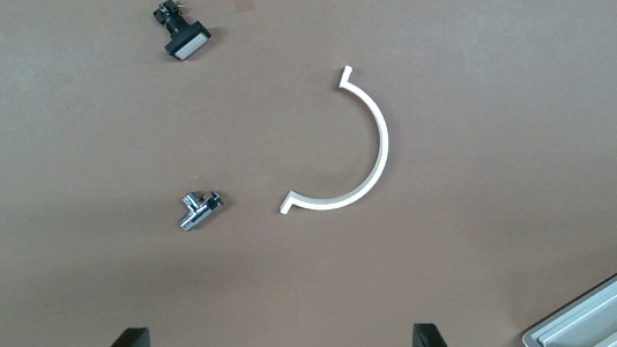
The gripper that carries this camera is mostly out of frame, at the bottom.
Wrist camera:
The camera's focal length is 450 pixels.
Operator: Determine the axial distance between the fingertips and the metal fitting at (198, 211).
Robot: Approximately 39 centimetres.
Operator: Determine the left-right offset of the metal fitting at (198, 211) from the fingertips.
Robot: Left 13 centimetres.
